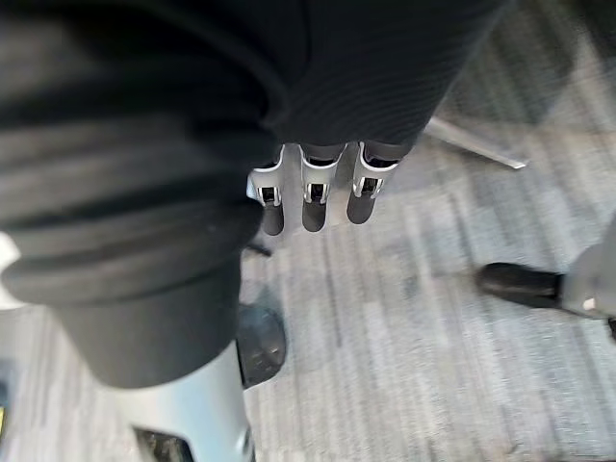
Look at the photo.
In three-dimensional space, how far apart are the spot at pixel (566, 114) and the spot at pixel (444, 76)? Tell me briefly.
Approximately 67.5 cm.
Please report the distance between the lens and the spot at pixel (46, 362). Tell me briefly.
111.8 cm.
What is the depth value of the spot at pixel (527, 240)? Tell me briefly.
The depth is 51.6 cm.
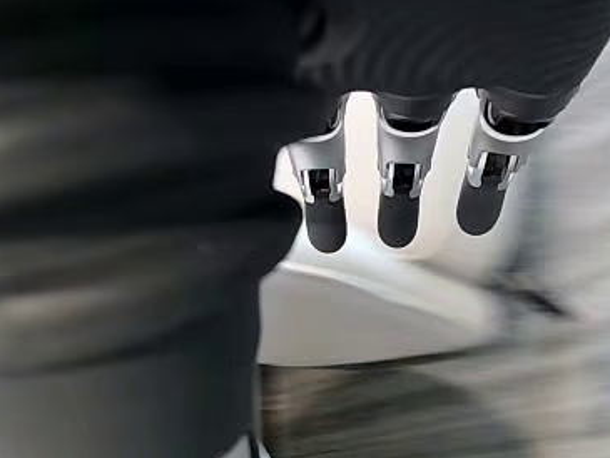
In three-dimensional space, how far apart are the spot at pixel (458, 398) and the spot at pixel (66, 203)? Tell me briefly.
Approximately 81.0 cm.
Please report the distance between the lens and the spot at pixel (458, 398). Tell me briefly.
76.5 cm.
What is the depth value of the spot at pixel (562, 326)? Tell me briefly.
The depth is 65.2 cm.
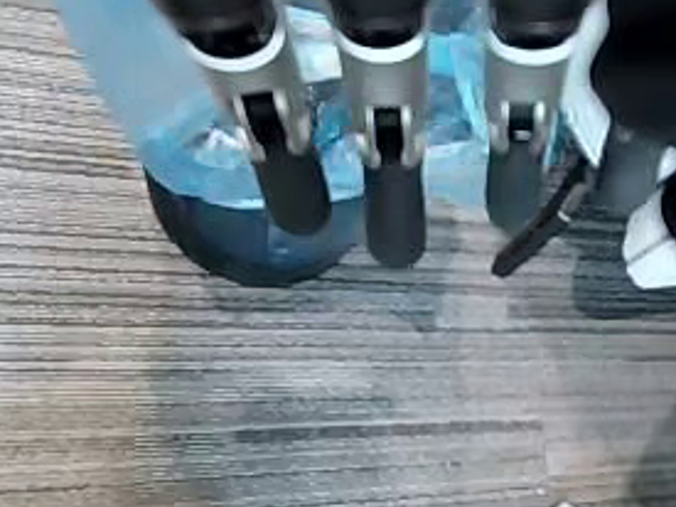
In three-dimensional space, how far apart are the spot at pixel (399, 244) and the spot at pixel (45, 8)? Tell me briefly.
Approximately 56.9 cm.
Please report the distance between the lens and the spot at pixel (389, 45). Tell me briefly.
12.7 cm.
What is the depth value of the spot at pixel (62, 387)? Tell me briefly.
The depth is 56.7 cm.
